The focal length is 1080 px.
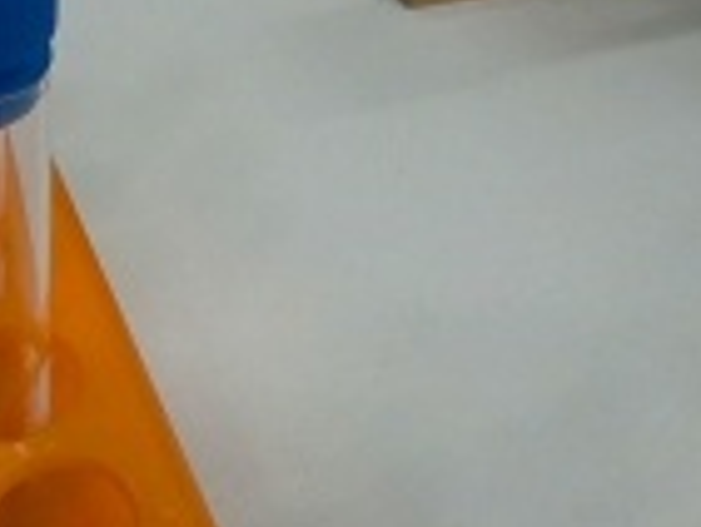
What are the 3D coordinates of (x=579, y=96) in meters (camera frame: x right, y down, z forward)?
(0.062, -0.045, 0.289)

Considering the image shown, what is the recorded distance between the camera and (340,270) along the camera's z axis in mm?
234

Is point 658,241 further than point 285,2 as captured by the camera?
No

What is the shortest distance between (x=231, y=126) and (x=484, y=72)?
0.075m

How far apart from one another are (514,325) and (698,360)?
0.041 m

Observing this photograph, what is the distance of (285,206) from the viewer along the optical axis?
0.242 metres

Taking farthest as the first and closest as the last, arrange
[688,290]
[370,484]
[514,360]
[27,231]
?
[688,290], [514,360], [370,484], [27,231]

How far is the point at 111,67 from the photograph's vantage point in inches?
10.26

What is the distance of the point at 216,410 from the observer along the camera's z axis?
0.206 metres

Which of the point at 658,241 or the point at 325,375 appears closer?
the point at 325,375

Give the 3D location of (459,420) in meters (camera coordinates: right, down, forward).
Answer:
(0.021, 0.030, 0.216)

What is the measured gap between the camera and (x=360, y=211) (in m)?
0.246

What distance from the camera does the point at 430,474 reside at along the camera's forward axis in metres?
0.207

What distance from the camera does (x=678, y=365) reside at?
235mm

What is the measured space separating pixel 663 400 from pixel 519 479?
4.0 centimetres

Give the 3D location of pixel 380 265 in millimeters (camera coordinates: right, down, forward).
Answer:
(7, 0, 237)

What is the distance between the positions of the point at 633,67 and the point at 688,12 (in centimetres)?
4.0

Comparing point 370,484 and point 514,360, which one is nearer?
point 370,484

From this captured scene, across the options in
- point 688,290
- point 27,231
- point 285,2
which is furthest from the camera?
point 285,2

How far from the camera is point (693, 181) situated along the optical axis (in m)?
0.276

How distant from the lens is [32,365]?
138 mm

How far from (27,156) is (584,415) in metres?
0.142

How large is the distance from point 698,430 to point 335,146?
10.2cm
